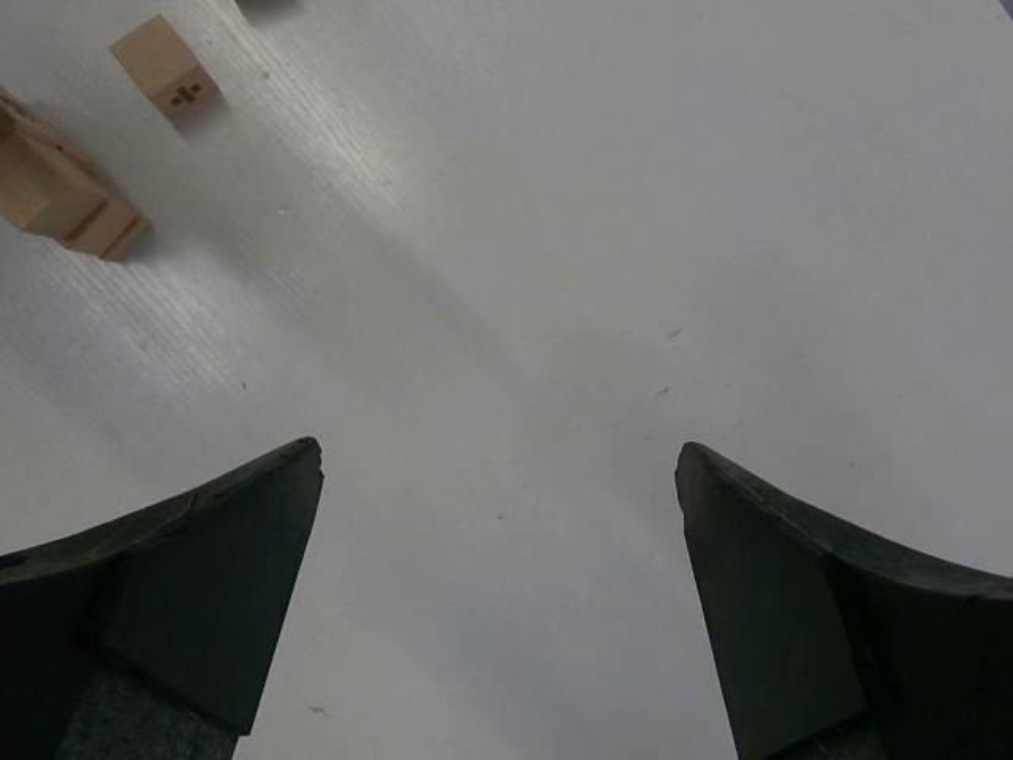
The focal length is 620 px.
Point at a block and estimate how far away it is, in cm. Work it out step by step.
Position in the image: (160, 62)
Edges: (139, 88), (189, 49)
Apparent size = √((189 - 139)² + (88 - 49)²) = 63 px
Real size ≈ 3.1 cm
Depth = focal length × real size / apparent size = 620 × 3.1 / 63 = 30.5 cm
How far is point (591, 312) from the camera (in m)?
0.366
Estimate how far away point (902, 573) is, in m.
0.072
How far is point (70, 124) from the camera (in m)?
0.321
